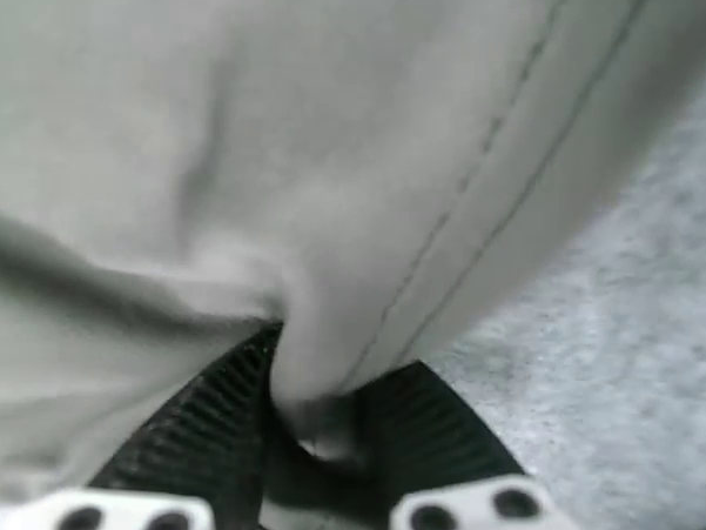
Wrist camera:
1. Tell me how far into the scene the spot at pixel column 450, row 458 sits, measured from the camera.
8.8 centimeters.
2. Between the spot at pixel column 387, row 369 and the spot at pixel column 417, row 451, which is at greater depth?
The spot at pixel column 387, row 369.
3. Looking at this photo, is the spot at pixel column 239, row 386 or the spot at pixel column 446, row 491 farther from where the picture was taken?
The spot at pixel column 239, row 386.
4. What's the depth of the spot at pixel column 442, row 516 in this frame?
7.7 centimeters.
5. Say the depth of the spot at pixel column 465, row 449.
9.0 centimeters.
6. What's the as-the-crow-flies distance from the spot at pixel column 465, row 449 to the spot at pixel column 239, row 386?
4.4 centimeters.
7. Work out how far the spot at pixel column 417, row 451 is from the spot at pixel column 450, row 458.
0.5 centimeters.
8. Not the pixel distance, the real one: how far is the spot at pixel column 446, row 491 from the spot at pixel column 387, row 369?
3.9 centimeters.
